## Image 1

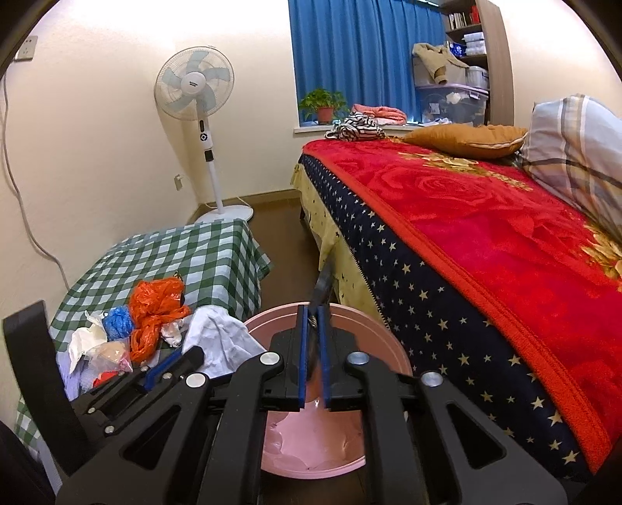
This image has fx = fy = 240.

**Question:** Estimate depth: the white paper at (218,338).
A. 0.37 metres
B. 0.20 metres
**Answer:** B

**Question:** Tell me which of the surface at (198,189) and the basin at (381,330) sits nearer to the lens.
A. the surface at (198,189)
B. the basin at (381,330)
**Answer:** B

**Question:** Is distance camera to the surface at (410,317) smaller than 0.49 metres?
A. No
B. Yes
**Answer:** B

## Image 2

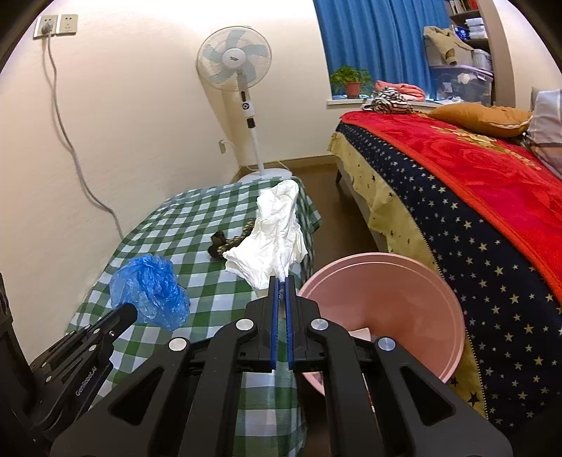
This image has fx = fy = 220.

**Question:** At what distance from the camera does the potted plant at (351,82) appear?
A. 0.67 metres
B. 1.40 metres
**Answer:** B

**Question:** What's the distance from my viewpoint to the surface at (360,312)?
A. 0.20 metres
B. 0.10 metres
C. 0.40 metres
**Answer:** C

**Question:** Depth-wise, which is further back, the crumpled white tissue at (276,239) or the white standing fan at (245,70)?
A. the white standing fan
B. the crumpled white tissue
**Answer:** A

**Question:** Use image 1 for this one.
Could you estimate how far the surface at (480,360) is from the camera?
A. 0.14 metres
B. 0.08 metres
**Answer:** A

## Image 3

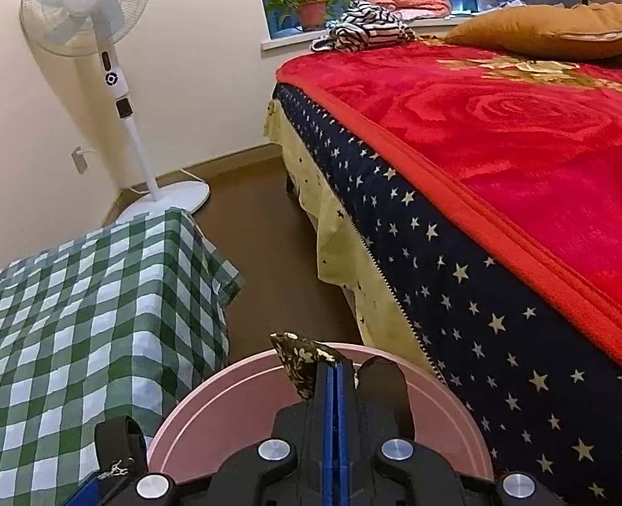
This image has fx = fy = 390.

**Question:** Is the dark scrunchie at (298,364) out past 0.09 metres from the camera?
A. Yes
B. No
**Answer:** A

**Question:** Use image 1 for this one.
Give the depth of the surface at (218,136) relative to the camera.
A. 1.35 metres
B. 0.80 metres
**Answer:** A

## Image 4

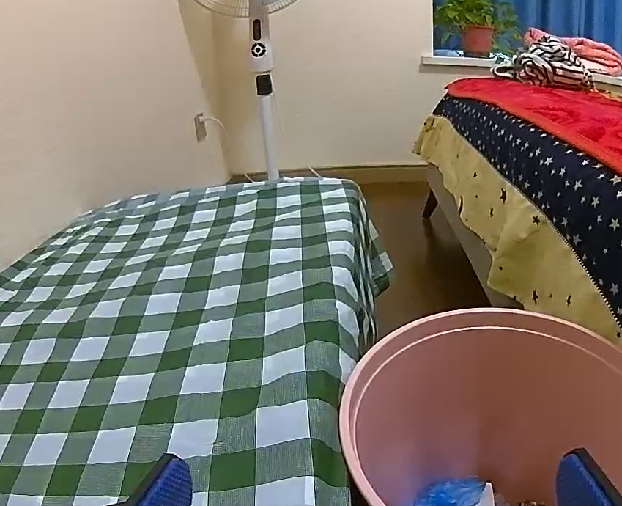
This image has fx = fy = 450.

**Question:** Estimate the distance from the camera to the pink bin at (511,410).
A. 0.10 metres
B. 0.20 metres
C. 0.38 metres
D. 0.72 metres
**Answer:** C

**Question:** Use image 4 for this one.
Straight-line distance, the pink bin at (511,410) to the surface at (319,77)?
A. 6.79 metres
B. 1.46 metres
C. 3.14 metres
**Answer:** B

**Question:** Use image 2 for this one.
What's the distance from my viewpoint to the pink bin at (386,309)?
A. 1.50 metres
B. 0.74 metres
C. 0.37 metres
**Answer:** C

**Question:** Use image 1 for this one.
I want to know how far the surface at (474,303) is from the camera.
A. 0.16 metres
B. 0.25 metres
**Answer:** A

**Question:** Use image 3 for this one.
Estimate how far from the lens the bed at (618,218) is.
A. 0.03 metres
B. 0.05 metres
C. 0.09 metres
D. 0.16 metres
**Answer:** D

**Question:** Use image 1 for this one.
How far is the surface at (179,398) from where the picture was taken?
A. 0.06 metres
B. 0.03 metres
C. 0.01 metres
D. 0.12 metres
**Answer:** A

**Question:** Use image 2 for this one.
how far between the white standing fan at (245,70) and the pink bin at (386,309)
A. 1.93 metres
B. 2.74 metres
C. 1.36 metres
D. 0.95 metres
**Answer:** C

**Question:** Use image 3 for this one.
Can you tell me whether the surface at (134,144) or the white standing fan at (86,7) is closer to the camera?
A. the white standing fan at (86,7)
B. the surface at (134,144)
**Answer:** A

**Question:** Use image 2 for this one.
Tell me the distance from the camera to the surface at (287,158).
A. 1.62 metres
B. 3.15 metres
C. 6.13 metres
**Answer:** A

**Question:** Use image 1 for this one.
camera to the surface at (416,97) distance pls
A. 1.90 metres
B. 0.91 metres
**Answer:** A

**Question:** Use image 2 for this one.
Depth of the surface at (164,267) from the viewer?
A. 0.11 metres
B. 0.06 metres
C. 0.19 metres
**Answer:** C

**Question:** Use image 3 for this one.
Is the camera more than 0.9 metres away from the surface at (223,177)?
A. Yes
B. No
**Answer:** A

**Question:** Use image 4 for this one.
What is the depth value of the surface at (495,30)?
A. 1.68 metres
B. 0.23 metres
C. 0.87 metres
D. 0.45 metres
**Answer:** A

